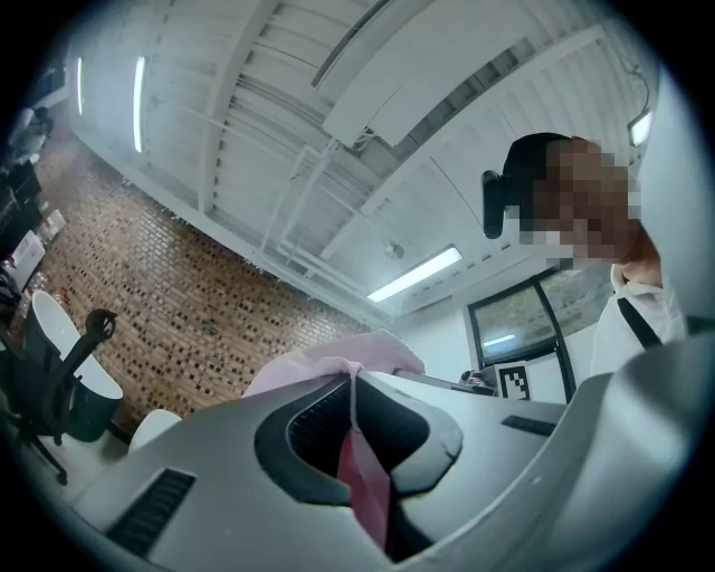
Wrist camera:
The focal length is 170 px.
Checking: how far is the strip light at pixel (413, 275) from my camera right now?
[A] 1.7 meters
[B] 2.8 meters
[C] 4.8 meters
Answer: A
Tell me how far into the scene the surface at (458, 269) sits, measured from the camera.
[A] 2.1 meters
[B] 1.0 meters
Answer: A
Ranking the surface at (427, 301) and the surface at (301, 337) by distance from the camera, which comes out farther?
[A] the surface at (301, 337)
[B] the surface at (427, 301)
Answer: B
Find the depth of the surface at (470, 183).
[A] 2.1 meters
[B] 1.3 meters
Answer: B
